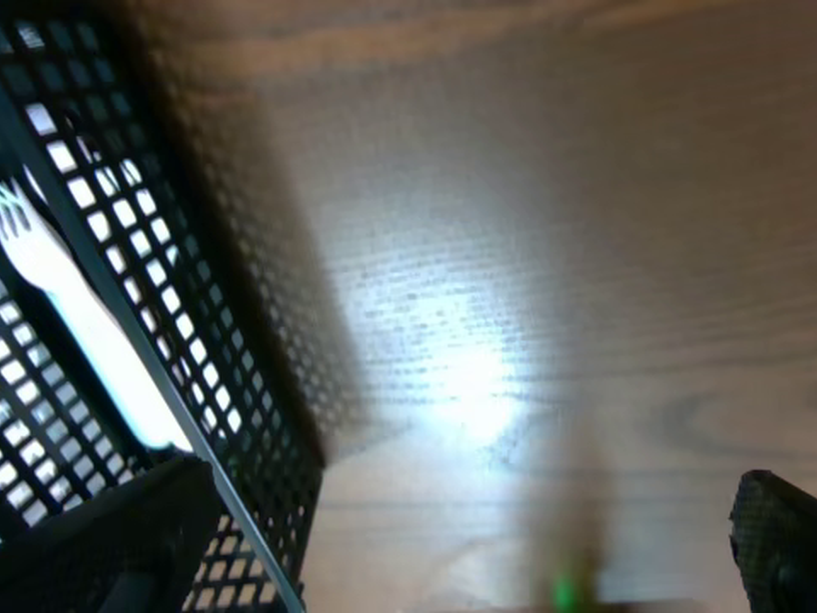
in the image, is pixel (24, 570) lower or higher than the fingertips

Lower.

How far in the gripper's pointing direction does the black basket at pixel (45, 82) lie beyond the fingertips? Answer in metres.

0.117

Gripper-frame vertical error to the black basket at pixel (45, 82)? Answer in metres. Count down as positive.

-0.063

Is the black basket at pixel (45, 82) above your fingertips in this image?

Yep.

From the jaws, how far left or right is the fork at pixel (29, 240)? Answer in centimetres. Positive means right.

-20.3

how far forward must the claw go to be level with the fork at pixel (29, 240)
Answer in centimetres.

16.7

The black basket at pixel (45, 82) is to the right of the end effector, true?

Nope.

